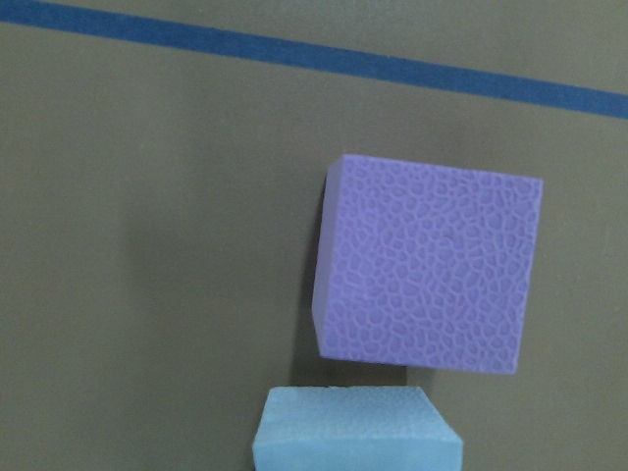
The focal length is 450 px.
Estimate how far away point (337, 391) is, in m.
0.167
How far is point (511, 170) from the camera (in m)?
0.195
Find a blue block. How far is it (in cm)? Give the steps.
Location: (358, 433)
Edge pixels: (258, 428), (451, 428)
Span in pixels = 451 − 258 = 193 px
True span ≈ 6.0 cm
Distance from the camera = focal length × true span / span in pixels = 450 × 6.0 / 193 = 14.0 cm
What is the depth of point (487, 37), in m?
0.189
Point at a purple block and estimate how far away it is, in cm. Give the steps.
Location: (426, 265)
Edge pixels: (412, 365), (436, 166)
Span in pixels = √((436 − 412)² + (365 − 166)²) = 200 px
True span ≈ 5.9 cm
Distance from the camera = focal length × true span / span in pixels = 450 × 5.9 / 200 = 13.3 cm
